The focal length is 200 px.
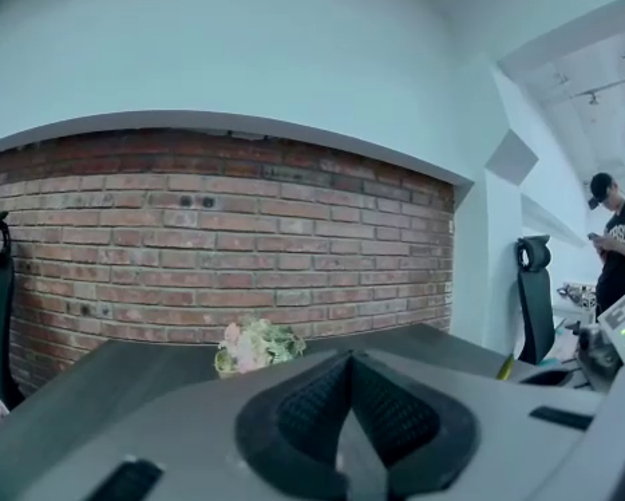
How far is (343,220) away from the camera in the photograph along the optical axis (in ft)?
2.318

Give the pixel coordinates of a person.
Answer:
[621, 245]

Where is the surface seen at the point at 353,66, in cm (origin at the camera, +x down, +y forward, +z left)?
(-67.5, 57.7, -11.9)

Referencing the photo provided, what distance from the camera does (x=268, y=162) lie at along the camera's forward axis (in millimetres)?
645

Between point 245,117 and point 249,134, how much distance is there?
117mm

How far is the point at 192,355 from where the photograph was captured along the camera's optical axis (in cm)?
51.1

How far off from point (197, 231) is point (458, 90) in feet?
4.447

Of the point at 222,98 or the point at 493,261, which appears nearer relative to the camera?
the point at 222,98

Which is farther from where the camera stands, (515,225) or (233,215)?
(515,225)

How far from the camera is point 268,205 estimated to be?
2.118 feet

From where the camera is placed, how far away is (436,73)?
0.690 meters

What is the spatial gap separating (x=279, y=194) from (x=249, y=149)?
183 millimetres

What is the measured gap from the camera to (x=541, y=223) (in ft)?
3.855

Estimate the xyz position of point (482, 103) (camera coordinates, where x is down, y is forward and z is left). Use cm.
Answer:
(-71.4, 61.4, -76.2)

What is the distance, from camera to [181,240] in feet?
1.910

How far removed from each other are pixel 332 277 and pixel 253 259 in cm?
26.8

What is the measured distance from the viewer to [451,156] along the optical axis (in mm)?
687

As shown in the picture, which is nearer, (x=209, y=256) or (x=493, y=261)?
(x=209, y=256)

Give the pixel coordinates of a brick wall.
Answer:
(127, 232)
